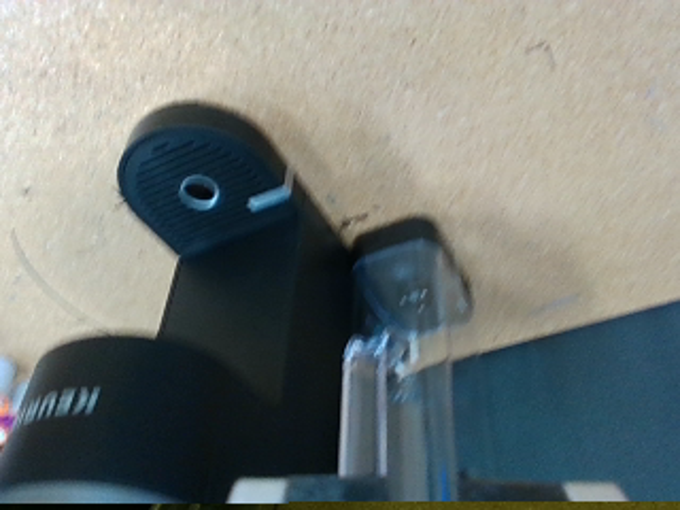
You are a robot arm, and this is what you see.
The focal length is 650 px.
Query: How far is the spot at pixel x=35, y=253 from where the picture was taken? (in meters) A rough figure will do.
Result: About 0.58 meters.
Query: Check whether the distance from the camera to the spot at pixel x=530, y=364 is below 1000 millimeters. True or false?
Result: true
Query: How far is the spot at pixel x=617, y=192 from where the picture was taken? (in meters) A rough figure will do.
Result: It's about 0.51 meters away.
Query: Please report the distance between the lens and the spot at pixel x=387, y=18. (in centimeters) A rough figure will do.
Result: It's roughly 41 centimeters from the lens.
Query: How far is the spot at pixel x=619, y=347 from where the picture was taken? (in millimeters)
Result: Looks like 617 millimeters.
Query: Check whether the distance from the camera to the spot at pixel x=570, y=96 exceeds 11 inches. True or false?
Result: true
